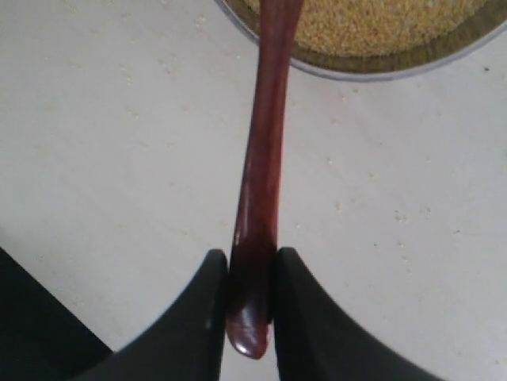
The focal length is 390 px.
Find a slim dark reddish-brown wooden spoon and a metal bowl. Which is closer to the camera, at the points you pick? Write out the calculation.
Slim dark reddish-brown wooden spoon: at (256, 230), depth ~ 10.8 cm
Metal bowl: at (486, 24), depth ~ 14.4 cm
Comparison: 10.8 < 14.4
Closer to the camera: slim dark reddish-brown wooden spoon
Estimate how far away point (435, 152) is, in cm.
21.8
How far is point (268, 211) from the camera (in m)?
0.110
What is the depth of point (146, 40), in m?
0.219
